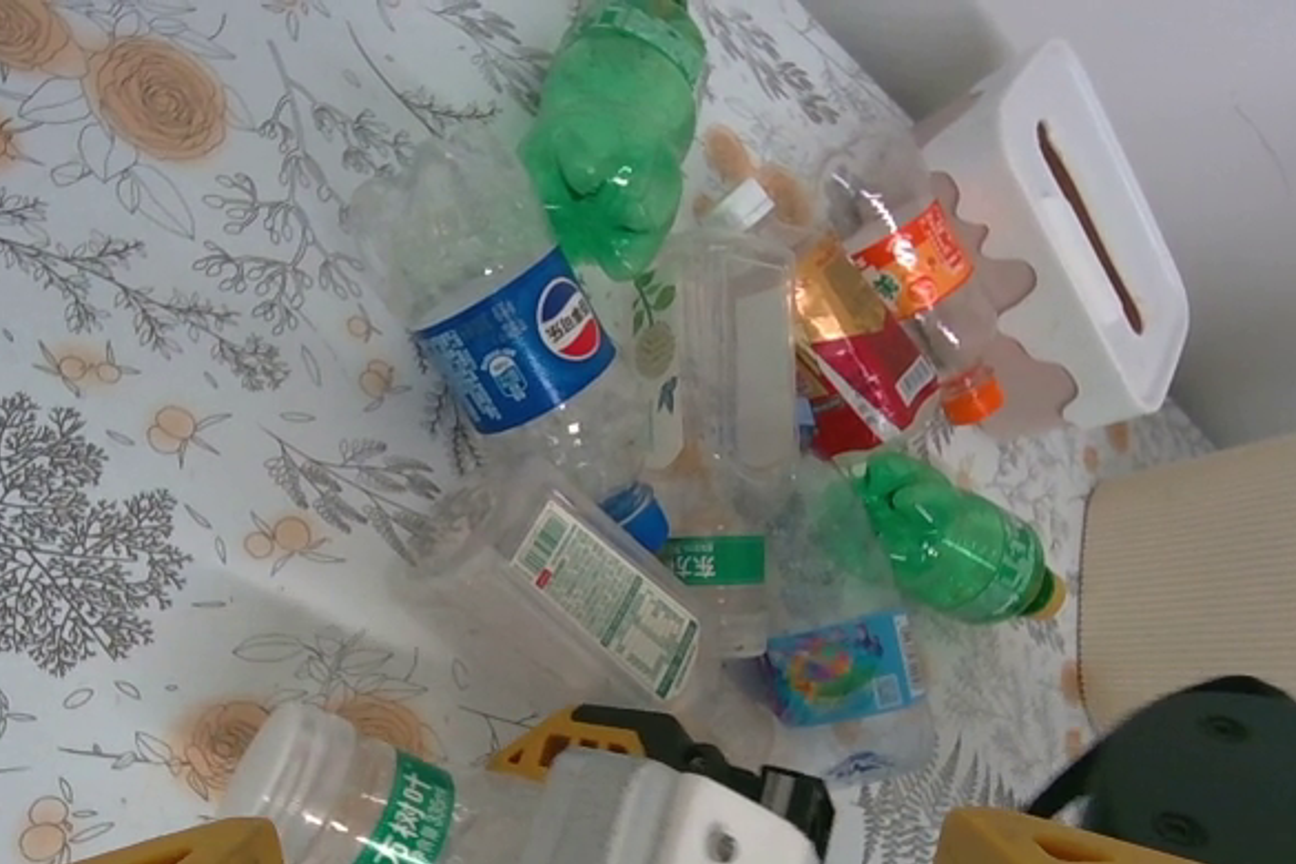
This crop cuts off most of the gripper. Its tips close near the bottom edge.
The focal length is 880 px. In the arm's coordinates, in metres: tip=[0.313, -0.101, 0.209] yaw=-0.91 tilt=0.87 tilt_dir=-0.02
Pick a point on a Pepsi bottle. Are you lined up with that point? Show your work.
Pepsi bottle: pixel (455, 233)
Where the gripper would land, going straight down: (255, 780)
Gap right in the image ≈ 0.048 m
Gap up in the image ≈ 0.156 m
Image right, in the arm's axes = (cos(yaw), sin(yaw)) = (cos(-0.91), sin(-0.91)) = (0.614, -0.790)
Image up, in the arm's axes = (-sin(yaw), cos(yaw)) = (0.790, 0.614)
Move = gap right × image right + gap up × image up = 0.048 × (0.614, -0.790) + 0.156 × (0.790, 0.614) = (0.153, 0.058) m
Goal = tip + move = (0.313, -0.101) + (0.153, 0.058) = (0.466, -0.043) m
Distance to move = √(0.153² + 0.058²) = 0.164 m
Lined up (within 0.02 m)? 0.164 ≥ 0.02, so no
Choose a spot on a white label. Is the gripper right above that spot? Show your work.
White label: pixel (623, 610)
Where the gripper would land, going straight down: (255, 780)
Gap right in the image ≈ 0.111 m
Gap up in the image ≈ 0.047 m
Image right, in the arm's axes = (cos(yaw), sin(yaw)) = (cos(-0.91), sin(-0.91)) = (0.614, -0.790)
Image up, in the arm's axes = (-sin(yaw), cos(yaw)) = (0.790, 0.614)
Move = gap right × image right + gap up × image up = 0.111 × (0.614, -0.790) + 0.047 × (0.790, 0.614) = (0.105, -0.059) m
Goal = tip + move = (0.313, -0.101) + (0.105, -0.059) = (0.418, -0.160) m
Distance to move = √(0.105² + (-0.059)²) = 0.120 m
Lined up (within 0.02 m)? 0.120 ≥ 0.02, so no
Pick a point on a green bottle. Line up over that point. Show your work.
Green bottle: pixel (967, 559)
Where the gripper would land, going straight down: (255, 780)
Gap right in the image ≈ 0.315 m
Gap up in the image ≈ 0.081 m
Image right, in the arm's axes = (cos(yaw), sin(yaw)) = (cos(-0.91), sin(-0.91)) = (0.614, -0.790)
Image up, in the arm's axes = (-sin(yaw), cos(yaw)) = (0.790, 0.614)
Move = gap right × image right + gap up × image up = 0.315 × (0.614, -0.790) + 0.081 × (0.790, 0.614) = (0.257, -0.199) m
Goal = tip + move = (0.313, -0.101) + (0.257, -0.199) = (0.570, -0.300) m
Distance to move = √(0.257² + (-0.199)²) = 0.325 m
Lined up already (within 0.02 m)? 0.325 ≥ 0.02, so no
